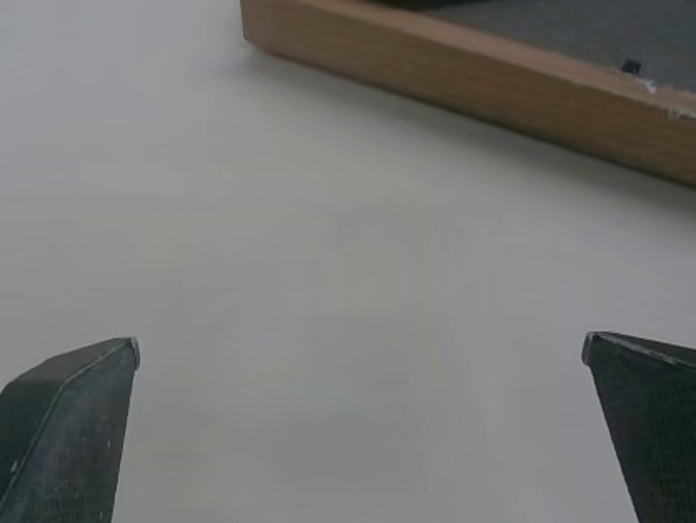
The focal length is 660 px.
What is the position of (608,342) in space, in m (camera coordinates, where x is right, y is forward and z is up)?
(0.038, 0.099, -0.012)

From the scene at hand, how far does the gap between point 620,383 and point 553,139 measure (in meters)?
0.125

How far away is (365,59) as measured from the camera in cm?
20.9

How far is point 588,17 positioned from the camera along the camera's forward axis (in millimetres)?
216

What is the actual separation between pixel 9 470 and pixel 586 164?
0.181 metres

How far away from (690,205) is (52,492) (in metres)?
0.185

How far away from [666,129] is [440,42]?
67mm

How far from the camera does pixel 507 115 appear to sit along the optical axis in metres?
0.204

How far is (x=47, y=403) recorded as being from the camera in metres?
0.066

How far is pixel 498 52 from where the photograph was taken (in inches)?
7.65

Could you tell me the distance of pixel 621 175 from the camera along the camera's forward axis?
0.651 feet

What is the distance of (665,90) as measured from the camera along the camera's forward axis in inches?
7.55

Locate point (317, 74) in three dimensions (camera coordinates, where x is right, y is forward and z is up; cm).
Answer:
(-1.1, 22.2, 6.2)

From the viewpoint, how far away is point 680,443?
80 millimetres

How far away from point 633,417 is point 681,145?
125 millimetres

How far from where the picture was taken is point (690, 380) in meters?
0.079

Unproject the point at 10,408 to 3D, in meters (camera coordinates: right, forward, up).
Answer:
(-0.036, 0.066, -0.016)
